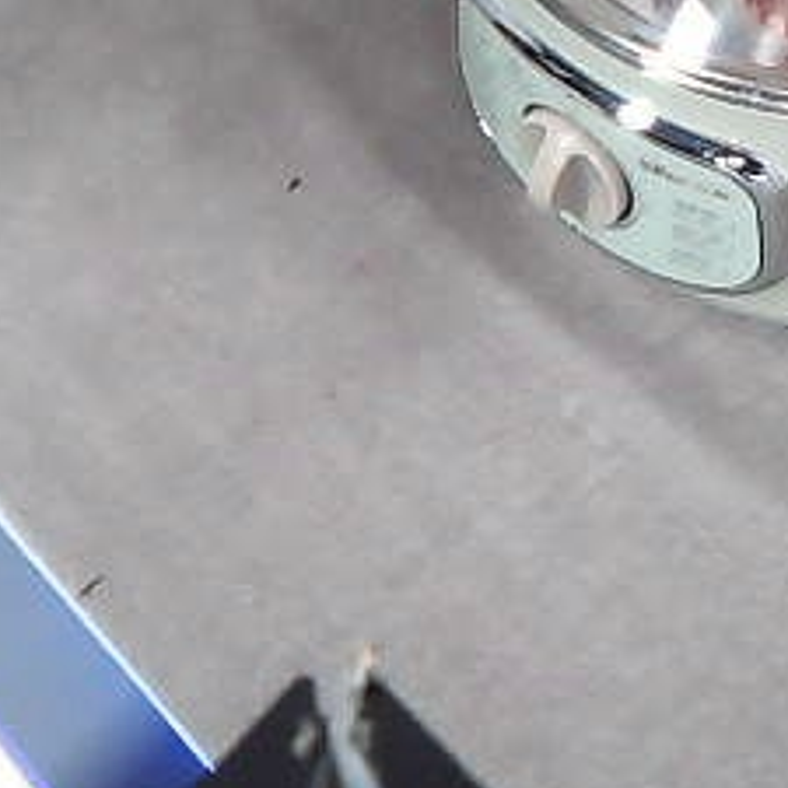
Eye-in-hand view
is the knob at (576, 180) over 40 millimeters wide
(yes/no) no
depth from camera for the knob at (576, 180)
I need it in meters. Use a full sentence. The distance between the lens and the knob at (576, 180) is 0.44 meters.
